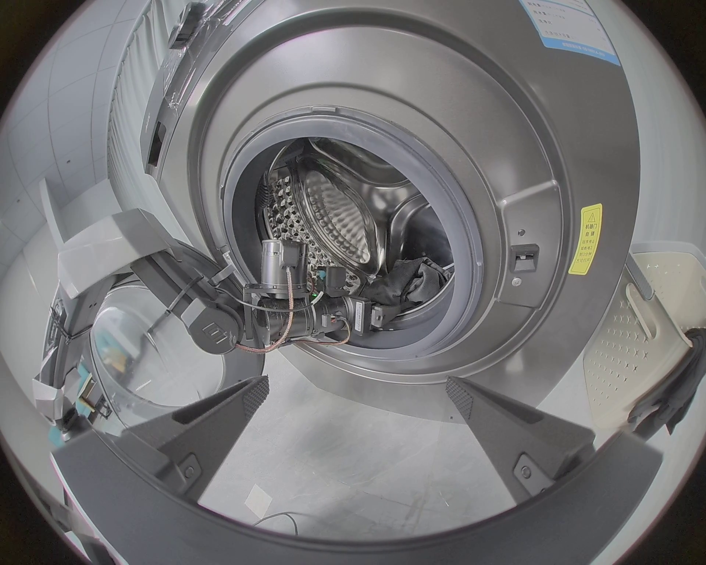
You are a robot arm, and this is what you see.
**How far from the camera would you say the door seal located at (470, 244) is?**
0.126 metres

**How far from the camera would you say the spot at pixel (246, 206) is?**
0.229 metres

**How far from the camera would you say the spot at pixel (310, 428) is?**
0.500 metres

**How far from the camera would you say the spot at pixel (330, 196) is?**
0.461 metres

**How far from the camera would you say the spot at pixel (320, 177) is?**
0.444 metres

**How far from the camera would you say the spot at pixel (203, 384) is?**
0.321 metres

